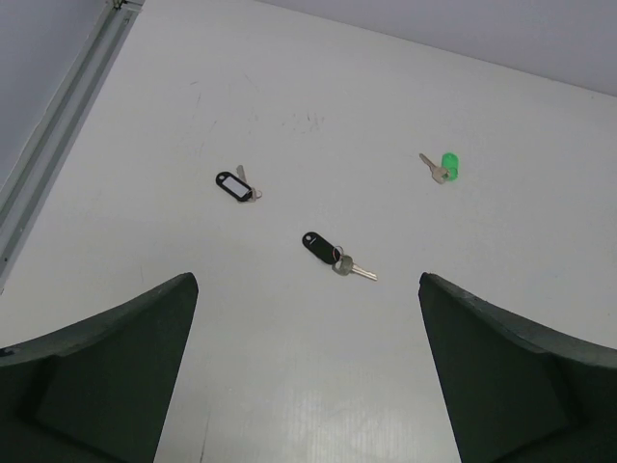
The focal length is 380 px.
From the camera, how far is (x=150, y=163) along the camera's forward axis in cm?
43.3

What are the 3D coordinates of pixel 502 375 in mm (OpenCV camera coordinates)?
(44, 31, 85)

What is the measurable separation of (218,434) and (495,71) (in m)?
0.685

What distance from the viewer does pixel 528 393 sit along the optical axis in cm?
7.5

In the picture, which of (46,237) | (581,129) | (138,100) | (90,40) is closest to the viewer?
(46,237)

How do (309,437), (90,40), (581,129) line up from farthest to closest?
(581,129) > (90,40) > (309,437)

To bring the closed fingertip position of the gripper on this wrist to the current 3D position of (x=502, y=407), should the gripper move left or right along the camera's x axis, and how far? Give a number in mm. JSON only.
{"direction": "right", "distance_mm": 45}

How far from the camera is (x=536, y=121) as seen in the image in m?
0.612

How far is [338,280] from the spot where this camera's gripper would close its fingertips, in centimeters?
27.3

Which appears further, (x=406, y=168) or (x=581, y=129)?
(x=581, y=129)

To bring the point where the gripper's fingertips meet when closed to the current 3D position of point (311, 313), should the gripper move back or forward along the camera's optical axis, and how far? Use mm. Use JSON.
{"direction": "forward", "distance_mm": 247}

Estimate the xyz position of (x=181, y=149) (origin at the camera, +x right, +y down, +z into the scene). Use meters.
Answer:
(-0.153, -0.104, 0.449)

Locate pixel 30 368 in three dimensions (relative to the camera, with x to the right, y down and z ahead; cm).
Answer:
(-4.7, 2.2, 6.3)

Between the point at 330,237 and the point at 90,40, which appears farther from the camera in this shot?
the point at 90,40

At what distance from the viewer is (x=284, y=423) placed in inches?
13.61

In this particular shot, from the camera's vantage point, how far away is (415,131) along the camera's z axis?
1.783 ft

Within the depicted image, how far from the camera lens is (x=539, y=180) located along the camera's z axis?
55.5 cm

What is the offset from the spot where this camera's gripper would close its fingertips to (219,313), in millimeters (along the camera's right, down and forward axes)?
(-89, 59, 227)

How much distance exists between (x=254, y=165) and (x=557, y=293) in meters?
0.413

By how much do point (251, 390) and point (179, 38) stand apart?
1.555ft

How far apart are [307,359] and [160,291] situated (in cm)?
27.9

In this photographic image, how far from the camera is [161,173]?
1.411ft

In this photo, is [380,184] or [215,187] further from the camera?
[380,184]

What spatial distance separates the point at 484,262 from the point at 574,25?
1.398ft

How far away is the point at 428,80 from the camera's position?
23.51 inches

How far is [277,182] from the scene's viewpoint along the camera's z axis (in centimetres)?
45.7

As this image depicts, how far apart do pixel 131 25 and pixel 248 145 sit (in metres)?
0.270
